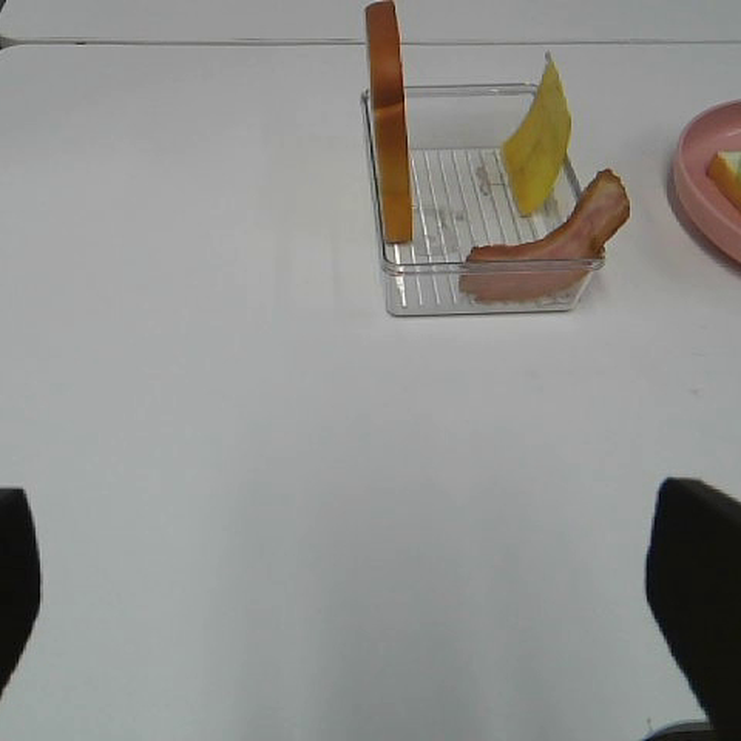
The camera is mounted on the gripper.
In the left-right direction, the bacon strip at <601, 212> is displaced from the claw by 6.2 in right.
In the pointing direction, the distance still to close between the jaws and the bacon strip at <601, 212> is 13.5 in.
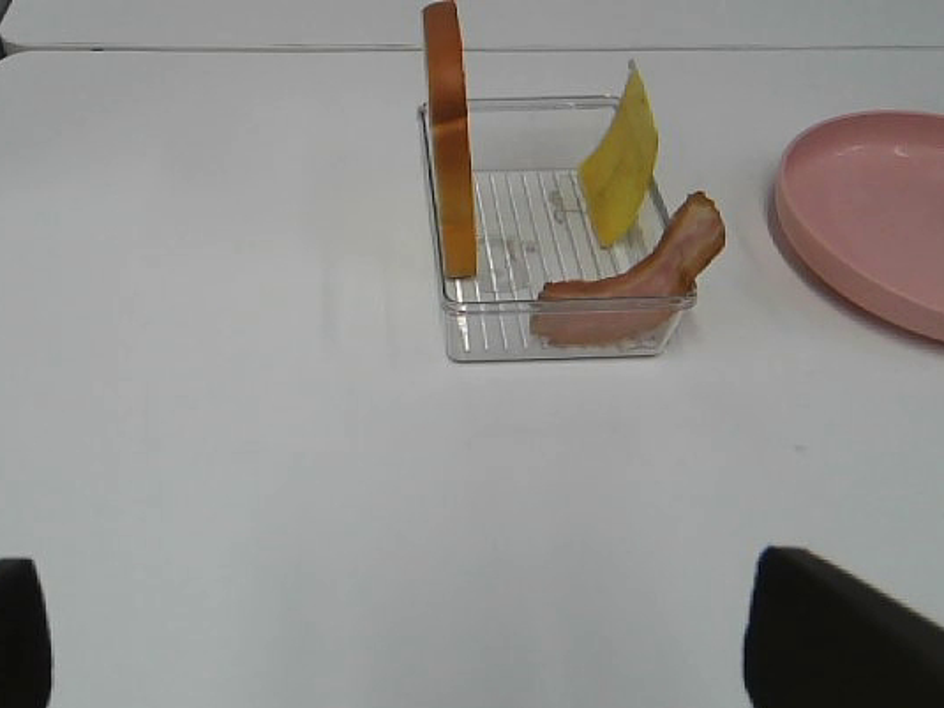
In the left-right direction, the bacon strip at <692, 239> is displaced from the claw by 6.2 in right.
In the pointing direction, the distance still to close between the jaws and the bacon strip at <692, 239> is 13.5 in.
